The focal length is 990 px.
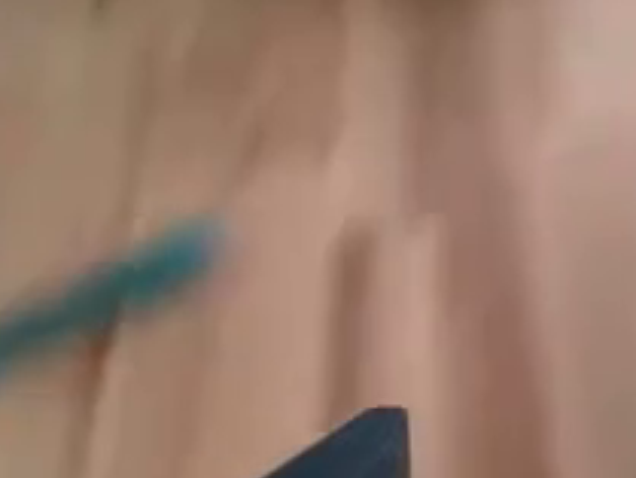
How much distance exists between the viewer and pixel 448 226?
424mm

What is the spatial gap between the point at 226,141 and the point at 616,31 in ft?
0.634

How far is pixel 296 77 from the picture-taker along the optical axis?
494 millimetres

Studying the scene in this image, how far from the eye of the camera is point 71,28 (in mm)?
549

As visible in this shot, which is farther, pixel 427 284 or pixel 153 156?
pixel 153 156

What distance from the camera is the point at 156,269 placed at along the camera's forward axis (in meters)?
0.442

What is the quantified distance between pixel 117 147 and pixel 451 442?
0.222 metres

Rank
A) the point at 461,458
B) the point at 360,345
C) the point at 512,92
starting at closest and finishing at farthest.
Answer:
1. the point at 461,458
2. the point at 360,345
3. the point at 512,92

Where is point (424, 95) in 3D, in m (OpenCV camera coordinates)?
(0.052, -0.068, 0.469)

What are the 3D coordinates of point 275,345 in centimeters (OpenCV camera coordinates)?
(-1.5, 4.3, 41.0)

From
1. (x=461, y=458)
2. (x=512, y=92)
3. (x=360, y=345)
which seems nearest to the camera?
(x=461, y=458)

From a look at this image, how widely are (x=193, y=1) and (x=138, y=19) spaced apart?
29 mm

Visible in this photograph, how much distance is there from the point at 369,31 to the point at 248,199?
111 millimetres

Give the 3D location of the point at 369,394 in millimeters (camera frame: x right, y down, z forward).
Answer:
(21, 61, 387)

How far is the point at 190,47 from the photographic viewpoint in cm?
52.2

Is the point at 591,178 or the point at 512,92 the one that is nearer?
the point at 591,178

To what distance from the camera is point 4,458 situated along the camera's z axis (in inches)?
16.12

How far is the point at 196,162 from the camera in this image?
0.476 m

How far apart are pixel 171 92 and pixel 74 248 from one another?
9.3 cm

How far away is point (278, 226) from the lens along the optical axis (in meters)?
0.445

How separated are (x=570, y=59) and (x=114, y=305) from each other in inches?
9.21

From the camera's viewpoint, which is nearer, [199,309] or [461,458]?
[461,458]

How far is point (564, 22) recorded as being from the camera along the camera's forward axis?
477 millimetres
